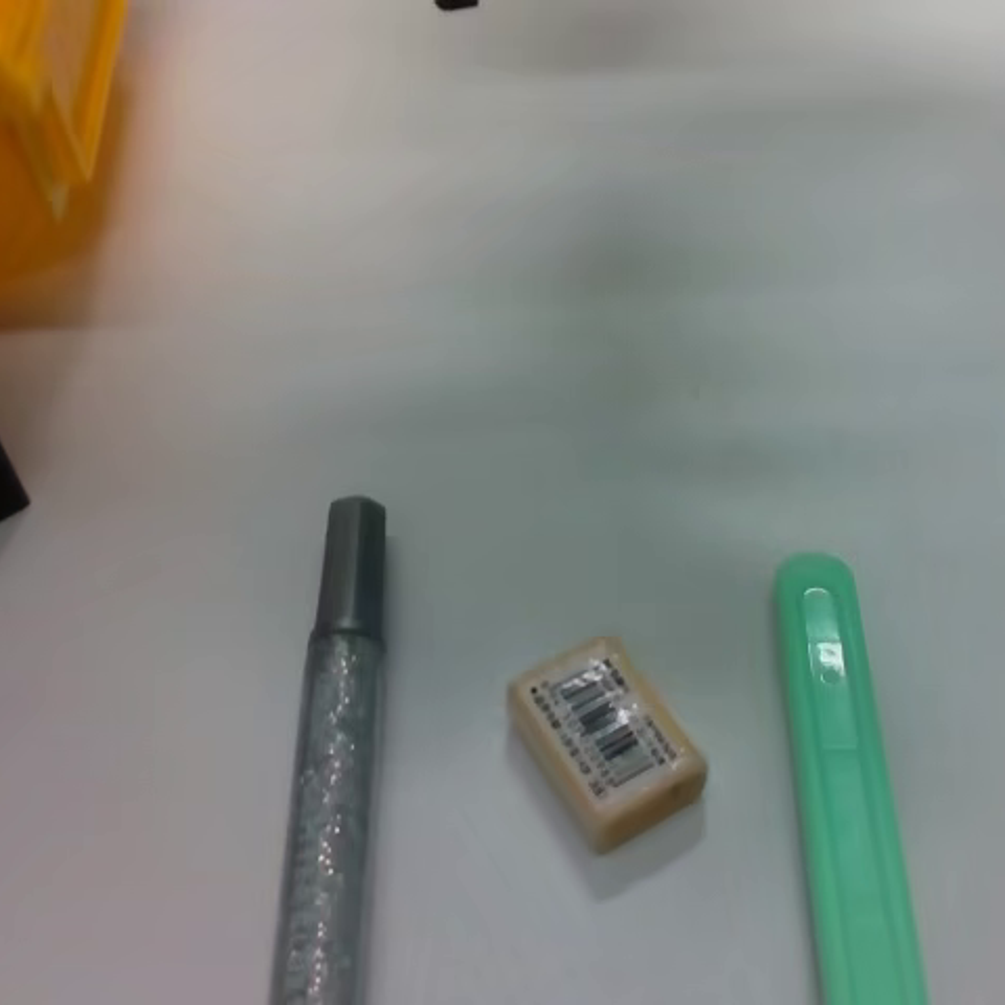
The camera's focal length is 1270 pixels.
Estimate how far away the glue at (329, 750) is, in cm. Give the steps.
Physical size ≈ 1.4 cm
Opposite edges: (297, 749), (378, 754)
Apparent size = sqrt((378 - 297)^2 + (754 - 749)^2) = 81 px
Depth = focal length * physical size / apparent size = 1270 * 1.4 / 81 = 22.0 cm
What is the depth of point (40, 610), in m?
0.251
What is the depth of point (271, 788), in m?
0.227
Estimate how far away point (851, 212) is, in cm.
32.5
